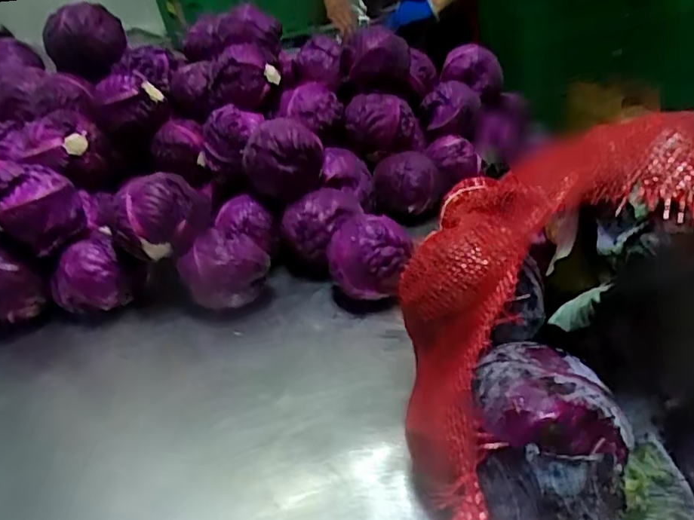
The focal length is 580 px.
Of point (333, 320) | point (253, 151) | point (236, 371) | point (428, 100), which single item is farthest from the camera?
point (428, 100)

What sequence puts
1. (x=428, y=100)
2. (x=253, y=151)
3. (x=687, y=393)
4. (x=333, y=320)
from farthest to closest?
(x=428, y=100)
(x=253, y=151)
(x=333, y=320)
(x=687, y=393)

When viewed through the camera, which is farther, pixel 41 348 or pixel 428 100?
pixel 428 100

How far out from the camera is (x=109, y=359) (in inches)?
33.06

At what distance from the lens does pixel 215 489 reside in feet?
1.94

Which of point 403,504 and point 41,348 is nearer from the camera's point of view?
point 403,504

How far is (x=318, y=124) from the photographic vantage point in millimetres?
1148

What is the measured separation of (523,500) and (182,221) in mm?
662

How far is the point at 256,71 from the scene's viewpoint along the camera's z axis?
1.31 m

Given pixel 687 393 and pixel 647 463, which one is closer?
pixel 647 463

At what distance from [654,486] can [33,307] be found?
0.86 m

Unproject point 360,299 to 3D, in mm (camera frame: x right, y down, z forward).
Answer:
(19, 56, 833)

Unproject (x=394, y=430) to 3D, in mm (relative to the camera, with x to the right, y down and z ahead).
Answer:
(51, 184, 627)

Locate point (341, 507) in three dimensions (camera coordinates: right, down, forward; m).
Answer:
(-0.005, 0.235, 0.556)

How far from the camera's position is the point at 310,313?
35.83 inches

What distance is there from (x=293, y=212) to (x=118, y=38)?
2.428 feet

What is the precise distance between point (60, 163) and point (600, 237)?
0.94 metres

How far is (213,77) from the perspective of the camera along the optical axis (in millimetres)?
1304

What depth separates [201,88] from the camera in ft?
4.39

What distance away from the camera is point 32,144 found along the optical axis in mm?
1069

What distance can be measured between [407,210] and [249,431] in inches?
21.87

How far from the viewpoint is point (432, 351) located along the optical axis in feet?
1.68

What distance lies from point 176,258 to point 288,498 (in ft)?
1.38
